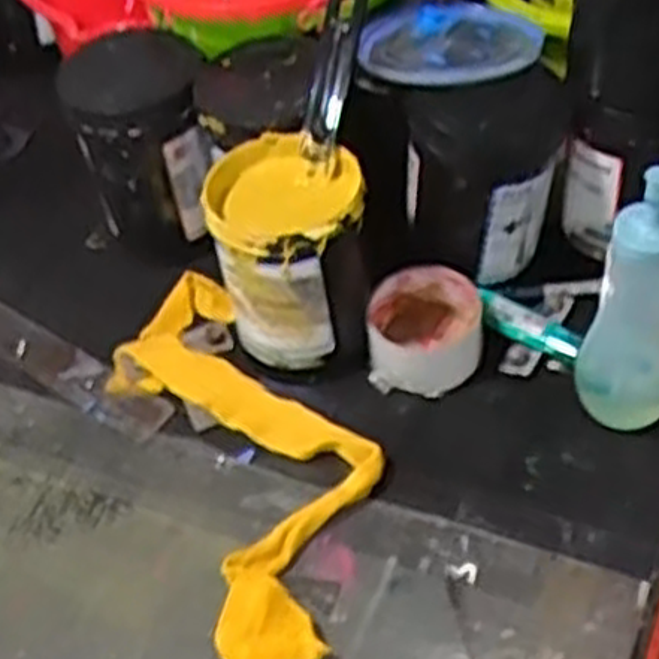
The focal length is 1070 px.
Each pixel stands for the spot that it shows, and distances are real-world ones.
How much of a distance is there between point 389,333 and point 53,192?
0.357m

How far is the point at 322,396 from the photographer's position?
0.751 m

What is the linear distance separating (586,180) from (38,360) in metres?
0.424

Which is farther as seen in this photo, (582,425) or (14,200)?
(14,200)

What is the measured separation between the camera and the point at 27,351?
807mm

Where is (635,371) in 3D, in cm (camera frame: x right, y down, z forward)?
(19.5, 2.7, 67.8)

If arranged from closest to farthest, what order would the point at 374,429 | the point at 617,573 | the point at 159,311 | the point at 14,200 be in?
the point at 617,573, the point at 374,429, the point at 159,311, the point at 14,200

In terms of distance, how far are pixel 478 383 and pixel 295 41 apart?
0.279m

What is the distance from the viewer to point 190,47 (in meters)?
0.803

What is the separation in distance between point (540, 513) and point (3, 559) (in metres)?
0.351

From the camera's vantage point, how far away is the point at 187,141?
78.4cm

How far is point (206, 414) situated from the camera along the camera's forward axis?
2.484 ft

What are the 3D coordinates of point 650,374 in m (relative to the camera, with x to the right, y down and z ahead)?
(0.206, 0.029, 0.682)

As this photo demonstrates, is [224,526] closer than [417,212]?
Yes

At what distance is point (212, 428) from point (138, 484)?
66 mm

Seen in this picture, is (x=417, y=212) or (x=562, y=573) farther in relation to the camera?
(x=417, y=212)

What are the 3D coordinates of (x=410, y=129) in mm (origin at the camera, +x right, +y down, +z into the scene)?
(54, -134, 713)

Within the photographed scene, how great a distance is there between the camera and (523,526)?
2.241ft

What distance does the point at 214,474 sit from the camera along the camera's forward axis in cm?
73.0

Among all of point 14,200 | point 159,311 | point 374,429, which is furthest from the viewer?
point 14,200

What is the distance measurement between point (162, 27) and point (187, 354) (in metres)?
0.249

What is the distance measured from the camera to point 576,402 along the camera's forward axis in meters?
0.744

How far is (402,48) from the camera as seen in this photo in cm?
73.5
